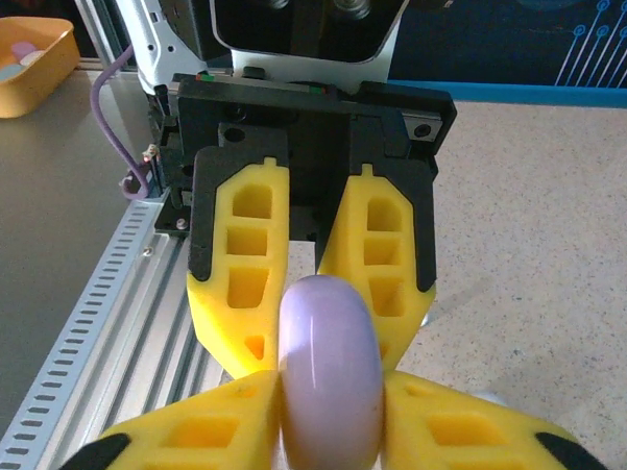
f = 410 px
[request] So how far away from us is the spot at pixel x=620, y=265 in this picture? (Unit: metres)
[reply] 0.454
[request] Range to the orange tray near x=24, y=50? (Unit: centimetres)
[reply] 78.6
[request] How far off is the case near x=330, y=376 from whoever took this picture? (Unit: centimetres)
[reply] 7.8
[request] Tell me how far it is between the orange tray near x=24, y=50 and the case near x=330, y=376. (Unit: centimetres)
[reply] 97.4
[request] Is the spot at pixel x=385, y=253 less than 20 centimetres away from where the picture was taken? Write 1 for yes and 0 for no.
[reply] 1
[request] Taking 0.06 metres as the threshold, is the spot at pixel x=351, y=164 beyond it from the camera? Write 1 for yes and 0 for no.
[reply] 1
